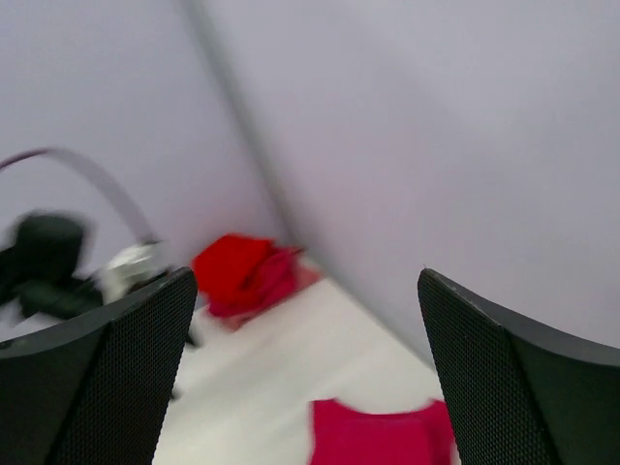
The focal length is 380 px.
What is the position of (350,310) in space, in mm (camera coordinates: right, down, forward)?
(78, 157, 762)

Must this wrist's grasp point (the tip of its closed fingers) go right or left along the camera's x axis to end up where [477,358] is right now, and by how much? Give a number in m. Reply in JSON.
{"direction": "right", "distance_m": 0.047}

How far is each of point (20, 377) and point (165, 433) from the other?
2.367ft

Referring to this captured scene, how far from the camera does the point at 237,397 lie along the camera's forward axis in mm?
676

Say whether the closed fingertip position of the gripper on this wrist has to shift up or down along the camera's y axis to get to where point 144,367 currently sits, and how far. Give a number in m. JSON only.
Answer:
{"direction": "down", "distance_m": 0.021}

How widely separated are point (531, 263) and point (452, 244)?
9.3 centimetres

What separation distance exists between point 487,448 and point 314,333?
66.4cm

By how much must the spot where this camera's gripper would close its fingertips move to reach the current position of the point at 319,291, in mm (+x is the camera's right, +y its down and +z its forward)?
(20, 113, 694)

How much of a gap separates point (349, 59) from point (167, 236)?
2.066 feet

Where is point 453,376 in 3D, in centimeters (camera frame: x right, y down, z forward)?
(4.4, 4.4, 11.6)

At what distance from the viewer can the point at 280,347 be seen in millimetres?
743

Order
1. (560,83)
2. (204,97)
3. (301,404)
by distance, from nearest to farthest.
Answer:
(560,83), (301,404), (204,97)

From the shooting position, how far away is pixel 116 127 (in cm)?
75.2

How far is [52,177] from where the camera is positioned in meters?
0.728

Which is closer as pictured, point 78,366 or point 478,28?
point 78,366

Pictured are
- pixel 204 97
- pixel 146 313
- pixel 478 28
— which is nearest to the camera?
pixel 146 313

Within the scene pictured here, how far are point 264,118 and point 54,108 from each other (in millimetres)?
387

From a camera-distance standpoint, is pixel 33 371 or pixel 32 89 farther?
pixel 32 89

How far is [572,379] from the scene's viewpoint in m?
0.064

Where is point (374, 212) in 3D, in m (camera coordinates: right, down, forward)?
(0.088, -0.027, 0.531)

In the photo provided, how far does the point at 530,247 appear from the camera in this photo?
12.33 inches

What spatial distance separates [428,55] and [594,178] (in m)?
0.156

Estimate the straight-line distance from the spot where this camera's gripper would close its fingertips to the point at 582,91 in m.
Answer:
0.205

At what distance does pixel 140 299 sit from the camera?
0.110 metres

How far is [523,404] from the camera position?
0.257ft

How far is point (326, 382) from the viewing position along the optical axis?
2.103 ft

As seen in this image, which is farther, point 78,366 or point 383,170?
point 383,170
